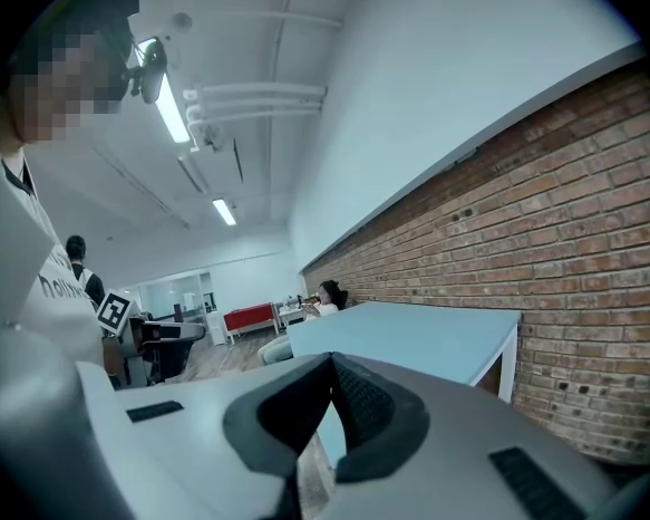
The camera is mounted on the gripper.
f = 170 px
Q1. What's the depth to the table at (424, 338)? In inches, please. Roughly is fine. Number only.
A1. 22

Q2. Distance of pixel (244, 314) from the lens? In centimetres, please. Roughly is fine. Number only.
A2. 350

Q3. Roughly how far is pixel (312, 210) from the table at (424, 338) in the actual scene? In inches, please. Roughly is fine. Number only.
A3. 83

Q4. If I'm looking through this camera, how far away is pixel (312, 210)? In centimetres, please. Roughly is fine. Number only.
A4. 232

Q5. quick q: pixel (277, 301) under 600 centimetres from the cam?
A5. yes

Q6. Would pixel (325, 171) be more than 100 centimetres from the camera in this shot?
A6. yes

